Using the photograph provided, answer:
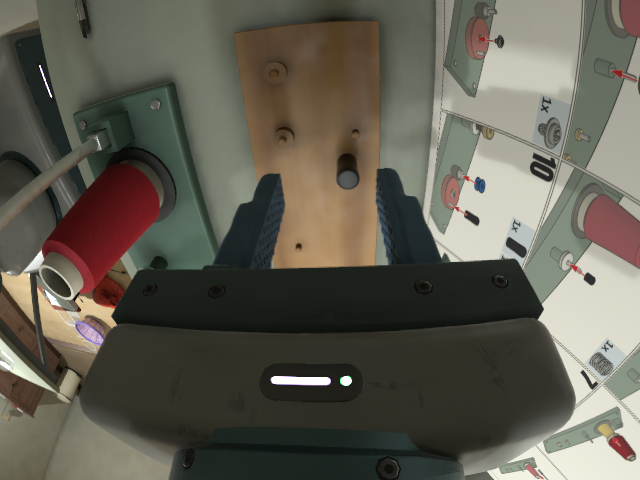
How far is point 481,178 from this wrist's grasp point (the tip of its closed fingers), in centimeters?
9.6

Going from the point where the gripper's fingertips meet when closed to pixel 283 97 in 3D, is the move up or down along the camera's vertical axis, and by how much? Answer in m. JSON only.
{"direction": "up", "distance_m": 0.065}

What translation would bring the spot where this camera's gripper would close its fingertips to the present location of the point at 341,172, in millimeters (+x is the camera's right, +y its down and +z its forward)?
(8, -14, 28)

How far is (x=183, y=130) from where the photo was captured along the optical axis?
0.204m

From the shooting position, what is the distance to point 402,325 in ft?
0.208

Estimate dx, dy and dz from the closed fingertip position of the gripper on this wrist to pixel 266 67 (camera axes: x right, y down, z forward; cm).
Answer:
(-3.8, -7.8, 0.8)

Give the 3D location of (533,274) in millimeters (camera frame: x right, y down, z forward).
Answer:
(128, 21, 157)

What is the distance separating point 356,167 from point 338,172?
0.014 m

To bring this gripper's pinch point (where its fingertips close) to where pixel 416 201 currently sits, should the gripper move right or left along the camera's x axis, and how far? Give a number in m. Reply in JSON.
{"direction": "right", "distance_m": 0.035}

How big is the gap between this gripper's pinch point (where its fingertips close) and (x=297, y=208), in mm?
82

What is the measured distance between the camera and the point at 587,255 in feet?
0.392

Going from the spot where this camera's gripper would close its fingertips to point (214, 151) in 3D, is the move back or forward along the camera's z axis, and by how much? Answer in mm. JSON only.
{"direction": "forward", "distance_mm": 59}

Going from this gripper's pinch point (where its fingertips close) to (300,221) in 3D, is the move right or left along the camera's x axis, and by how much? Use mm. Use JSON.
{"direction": "left", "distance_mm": 20}

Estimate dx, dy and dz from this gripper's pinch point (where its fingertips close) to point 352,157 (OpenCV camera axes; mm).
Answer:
(17, -28, 45)

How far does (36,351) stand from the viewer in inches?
79.51

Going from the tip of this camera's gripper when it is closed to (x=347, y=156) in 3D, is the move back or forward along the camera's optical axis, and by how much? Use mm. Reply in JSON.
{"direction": "forward", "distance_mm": 44}

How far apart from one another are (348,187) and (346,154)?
0.094 feet

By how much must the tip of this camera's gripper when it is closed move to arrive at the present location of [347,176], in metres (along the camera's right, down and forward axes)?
(0.012, -0.012, 0.029)

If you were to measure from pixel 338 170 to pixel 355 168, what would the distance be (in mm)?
11

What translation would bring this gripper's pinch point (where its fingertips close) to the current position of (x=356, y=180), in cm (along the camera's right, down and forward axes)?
(1.8, -1.0, 3.1)
